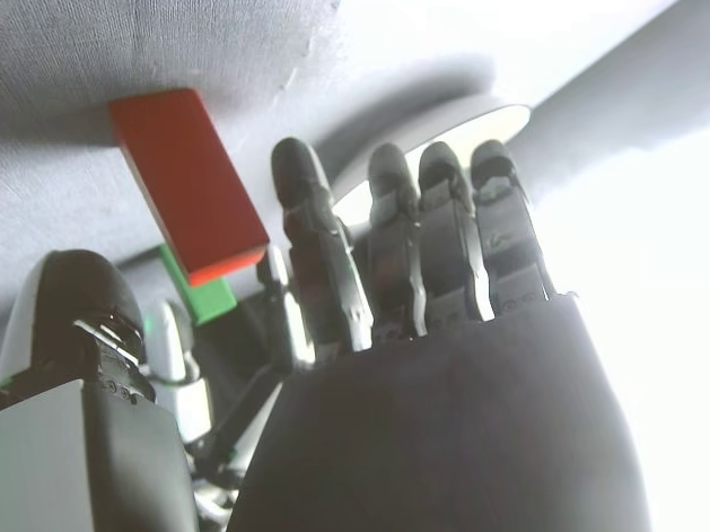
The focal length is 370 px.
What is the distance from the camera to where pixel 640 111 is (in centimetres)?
38.0

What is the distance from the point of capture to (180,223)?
4.59 inches

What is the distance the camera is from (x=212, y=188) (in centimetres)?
12.3

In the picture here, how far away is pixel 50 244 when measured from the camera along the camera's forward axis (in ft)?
0.594

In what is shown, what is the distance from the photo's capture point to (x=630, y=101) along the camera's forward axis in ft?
1.254

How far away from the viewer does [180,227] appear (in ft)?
0.381

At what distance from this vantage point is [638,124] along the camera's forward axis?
0.389m

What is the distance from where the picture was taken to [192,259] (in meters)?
0.115
